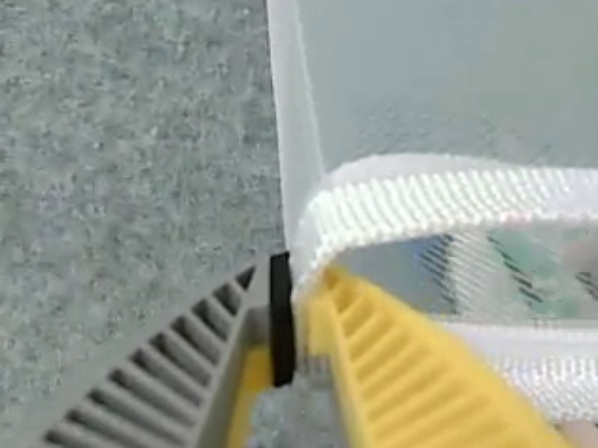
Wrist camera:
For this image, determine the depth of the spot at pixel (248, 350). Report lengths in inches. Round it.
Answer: 4 inches
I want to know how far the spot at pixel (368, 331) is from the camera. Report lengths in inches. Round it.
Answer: 4 inches
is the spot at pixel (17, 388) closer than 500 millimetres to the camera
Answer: yep
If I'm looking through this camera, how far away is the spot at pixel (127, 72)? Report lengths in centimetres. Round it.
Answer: 28 centimetres
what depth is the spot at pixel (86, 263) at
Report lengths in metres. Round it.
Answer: 0.28 metres
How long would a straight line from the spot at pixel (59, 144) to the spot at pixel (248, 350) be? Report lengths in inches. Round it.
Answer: 7 inches
